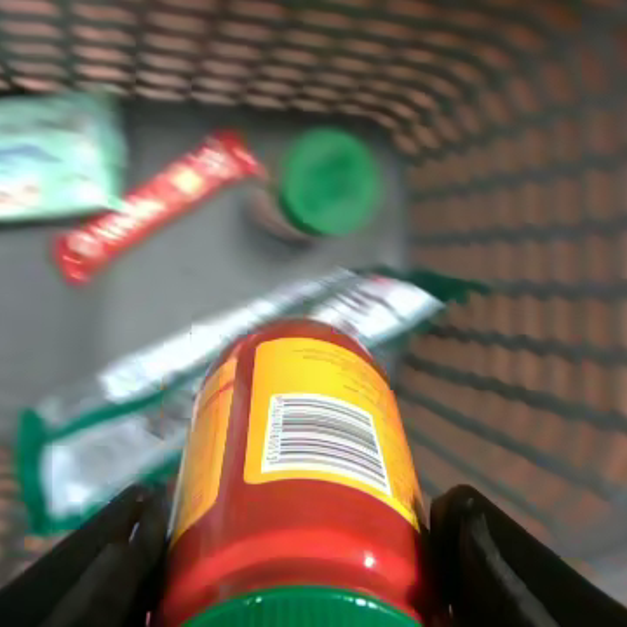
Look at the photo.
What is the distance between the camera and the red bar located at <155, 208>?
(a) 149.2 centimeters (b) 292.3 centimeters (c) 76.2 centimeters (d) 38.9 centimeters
(d)
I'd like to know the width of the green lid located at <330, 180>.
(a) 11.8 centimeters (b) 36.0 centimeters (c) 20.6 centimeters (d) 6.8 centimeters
(d)
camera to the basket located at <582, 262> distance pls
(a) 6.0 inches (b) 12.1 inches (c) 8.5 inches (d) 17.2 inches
(b)
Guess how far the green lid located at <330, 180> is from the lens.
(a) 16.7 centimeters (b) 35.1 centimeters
(b)
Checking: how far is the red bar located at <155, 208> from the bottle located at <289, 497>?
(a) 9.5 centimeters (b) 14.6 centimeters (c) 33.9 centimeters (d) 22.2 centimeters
(c)
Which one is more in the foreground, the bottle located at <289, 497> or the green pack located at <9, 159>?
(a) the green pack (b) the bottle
(b)
